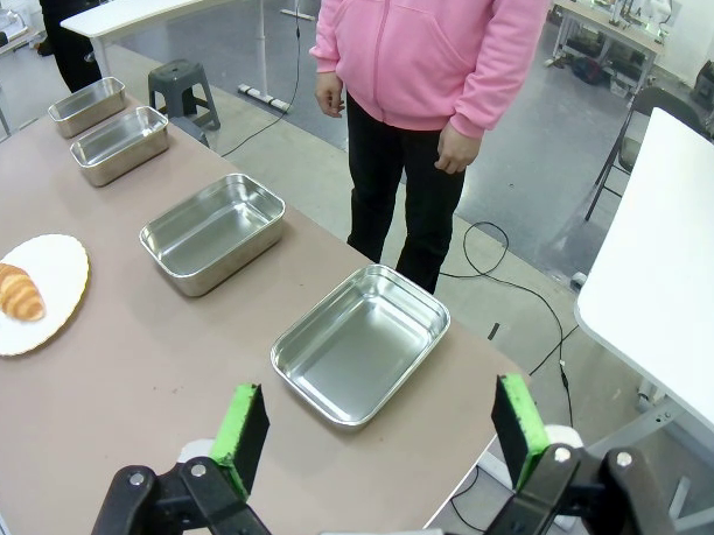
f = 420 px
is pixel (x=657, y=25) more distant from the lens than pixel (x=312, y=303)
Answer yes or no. Yes
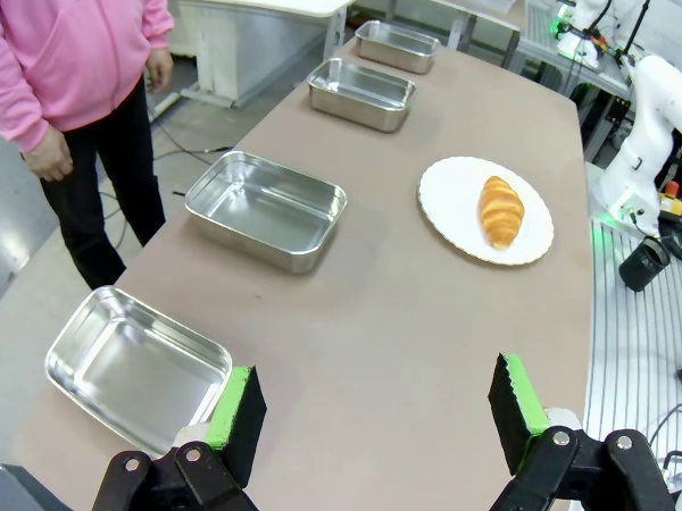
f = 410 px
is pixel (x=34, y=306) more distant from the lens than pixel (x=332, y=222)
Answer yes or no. Yes
